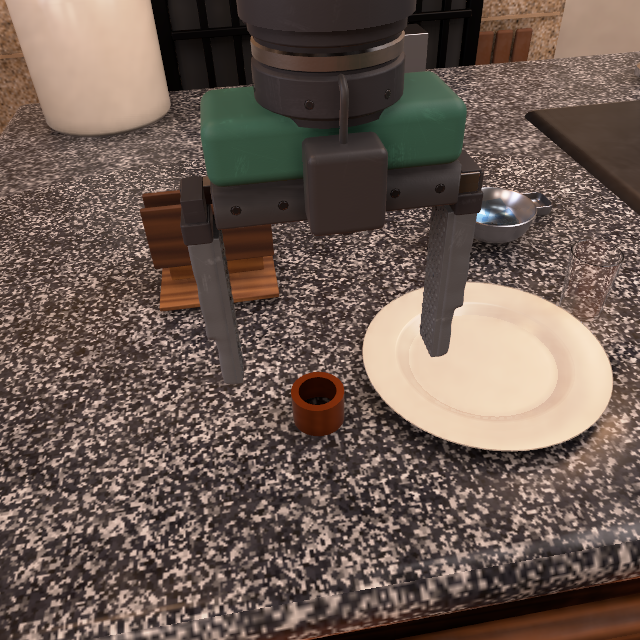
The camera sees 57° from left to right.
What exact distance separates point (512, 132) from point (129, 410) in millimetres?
960

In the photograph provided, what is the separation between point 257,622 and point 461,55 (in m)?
1.955

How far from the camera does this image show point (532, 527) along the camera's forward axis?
20.81 inches

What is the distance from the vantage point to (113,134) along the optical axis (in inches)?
49.46

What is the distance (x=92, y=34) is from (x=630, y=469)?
3.810ft

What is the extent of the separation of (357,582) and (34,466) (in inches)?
13.68

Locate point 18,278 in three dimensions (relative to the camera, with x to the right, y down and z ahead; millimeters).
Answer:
(-443, -61, 859)

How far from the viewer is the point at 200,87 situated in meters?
1.903

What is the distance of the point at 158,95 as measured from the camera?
128.7 centimetres

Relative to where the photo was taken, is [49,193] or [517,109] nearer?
[49,193]

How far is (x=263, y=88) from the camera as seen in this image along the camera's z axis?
23.2 cm

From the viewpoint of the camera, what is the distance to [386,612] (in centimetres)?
49.8

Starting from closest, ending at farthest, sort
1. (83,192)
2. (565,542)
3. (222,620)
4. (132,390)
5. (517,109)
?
(222,620) → (565,542) → (132,390) → (83,192) → (517,109)

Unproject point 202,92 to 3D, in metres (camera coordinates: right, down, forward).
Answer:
(-0.294, -0.569, 1.460)

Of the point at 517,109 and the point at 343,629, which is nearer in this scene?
the point at 343,629

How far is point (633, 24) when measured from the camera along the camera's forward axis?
3.188 meters

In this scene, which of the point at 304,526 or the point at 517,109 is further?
the point at 517,109

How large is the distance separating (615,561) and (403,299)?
0.376m

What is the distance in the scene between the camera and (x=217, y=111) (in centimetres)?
24.0

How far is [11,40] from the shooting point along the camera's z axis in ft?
5.897

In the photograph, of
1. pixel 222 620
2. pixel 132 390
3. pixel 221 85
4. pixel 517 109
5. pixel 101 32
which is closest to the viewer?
pixel 222 620

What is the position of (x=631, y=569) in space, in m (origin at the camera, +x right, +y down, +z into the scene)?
(0.279, 0.223, 0.523)

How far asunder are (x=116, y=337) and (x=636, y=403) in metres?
0.620
